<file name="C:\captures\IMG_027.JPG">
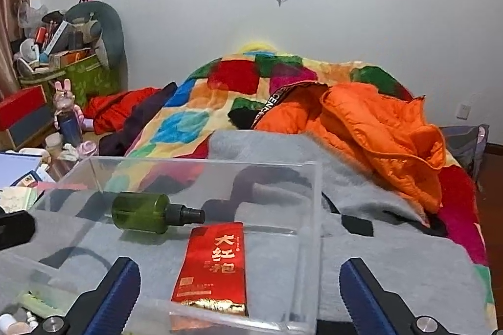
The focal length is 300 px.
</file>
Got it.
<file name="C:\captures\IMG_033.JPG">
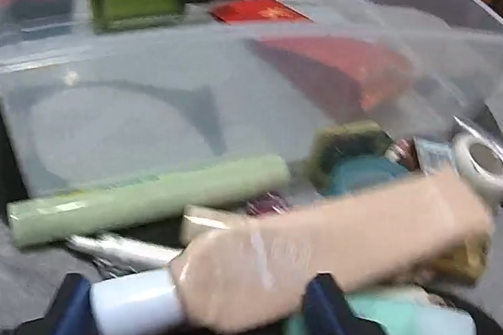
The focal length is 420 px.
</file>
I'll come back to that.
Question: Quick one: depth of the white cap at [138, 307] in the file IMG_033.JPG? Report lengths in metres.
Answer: ~0.113 metres

